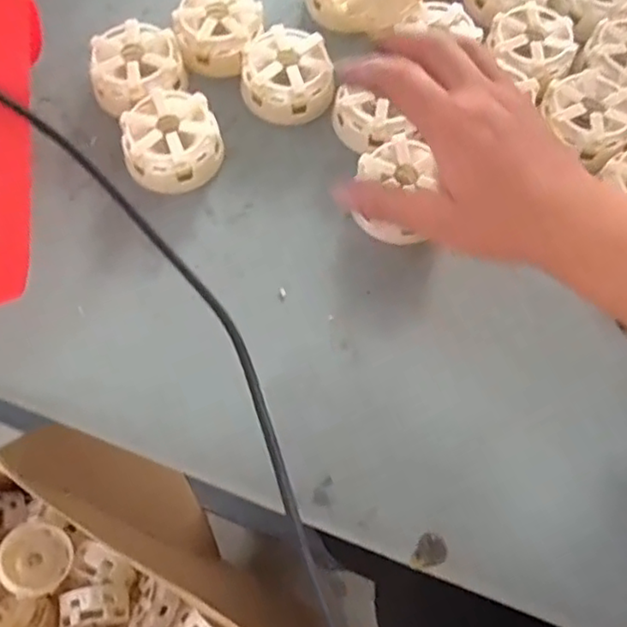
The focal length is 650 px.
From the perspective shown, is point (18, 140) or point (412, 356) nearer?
point (18, 140)

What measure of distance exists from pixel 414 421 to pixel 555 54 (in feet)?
0.946

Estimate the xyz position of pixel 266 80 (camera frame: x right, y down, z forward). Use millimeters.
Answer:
(-32, -161, 448)

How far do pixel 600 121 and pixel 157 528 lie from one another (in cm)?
60.7

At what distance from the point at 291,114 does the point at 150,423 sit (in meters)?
0.235

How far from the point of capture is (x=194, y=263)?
16.50 inches

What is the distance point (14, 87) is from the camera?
1.090ft

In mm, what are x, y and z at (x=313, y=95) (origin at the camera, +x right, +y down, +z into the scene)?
(0, -154, 458)

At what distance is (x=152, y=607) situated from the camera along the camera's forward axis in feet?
2.136

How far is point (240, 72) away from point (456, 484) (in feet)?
1.055

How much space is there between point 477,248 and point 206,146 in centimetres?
20.1

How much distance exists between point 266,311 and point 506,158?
0.557 ft

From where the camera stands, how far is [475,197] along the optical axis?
32.6 cm

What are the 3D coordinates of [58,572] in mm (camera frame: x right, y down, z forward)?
(-257, 261, 653)

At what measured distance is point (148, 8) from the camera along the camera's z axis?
1.670ft

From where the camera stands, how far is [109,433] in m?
0.380

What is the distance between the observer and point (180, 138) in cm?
42.6

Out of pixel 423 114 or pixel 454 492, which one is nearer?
pixel 423 114

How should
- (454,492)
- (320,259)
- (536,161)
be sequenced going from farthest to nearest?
(320,259)
(454,492)
(536,161)

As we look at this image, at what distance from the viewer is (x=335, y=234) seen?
42.2 cm

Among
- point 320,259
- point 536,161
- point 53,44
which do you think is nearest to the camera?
point 536,161

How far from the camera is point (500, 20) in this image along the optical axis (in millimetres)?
480

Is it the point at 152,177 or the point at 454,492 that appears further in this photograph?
the point at 152,177
